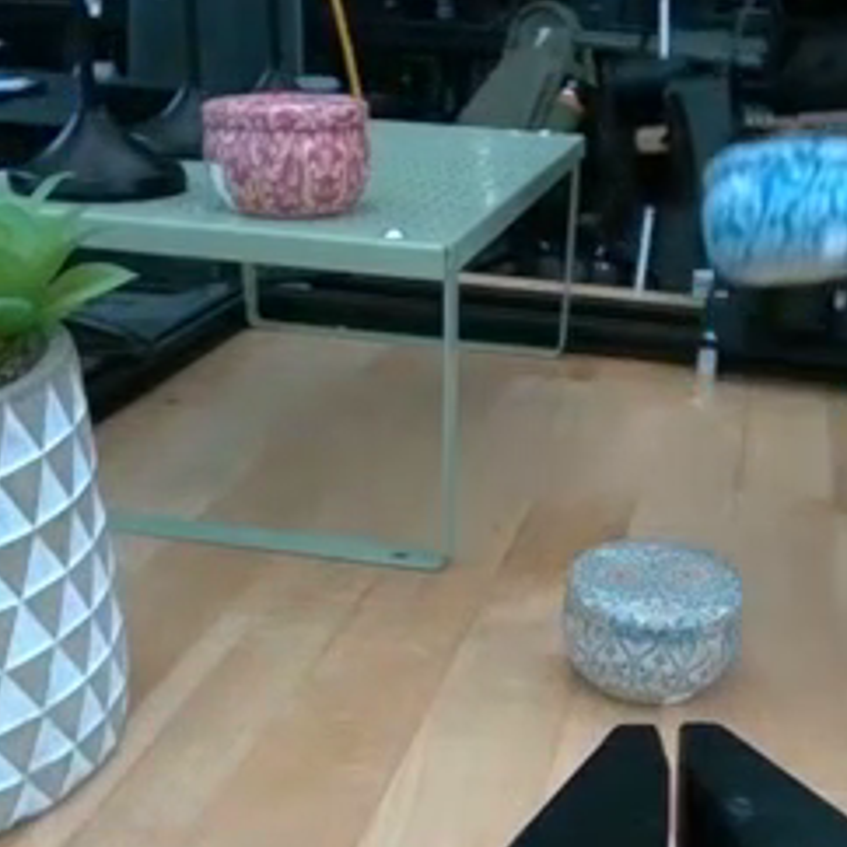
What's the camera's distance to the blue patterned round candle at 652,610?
14.7 inches
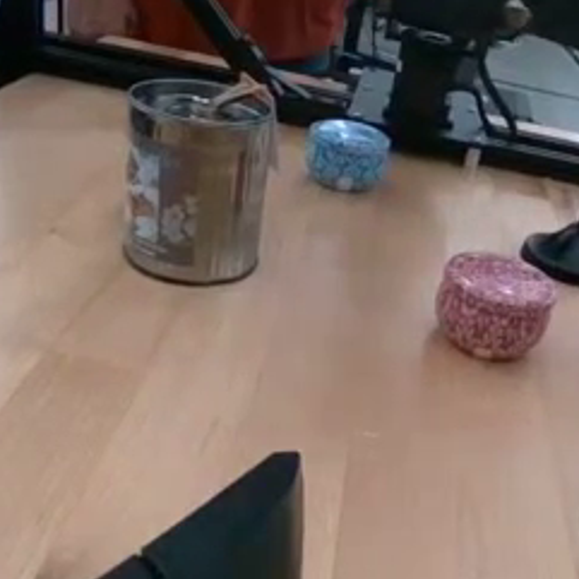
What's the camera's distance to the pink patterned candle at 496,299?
15.8 inches
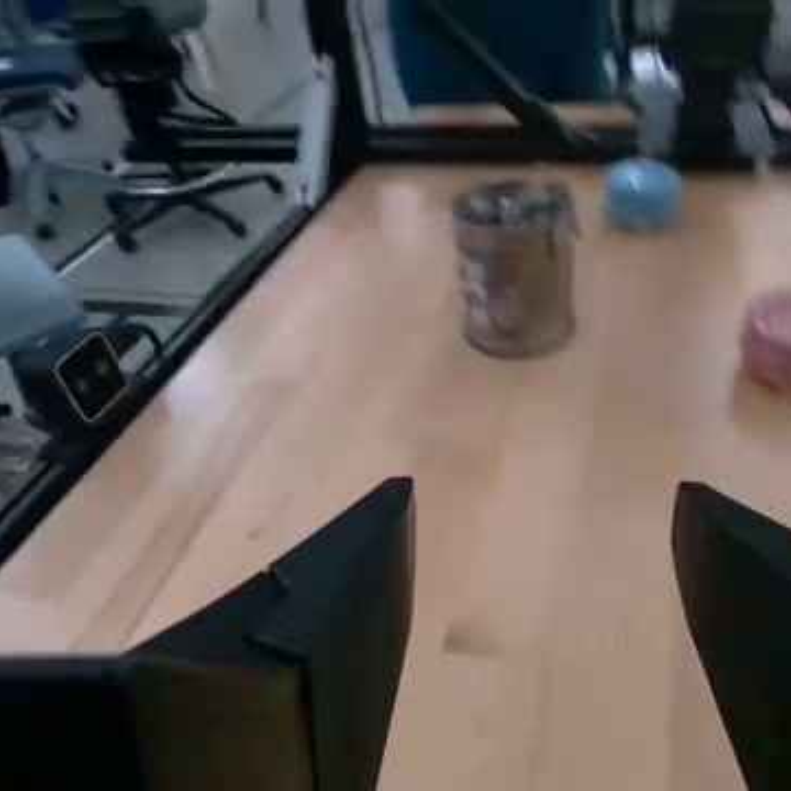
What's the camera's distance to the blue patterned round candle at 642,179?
22.6 inches
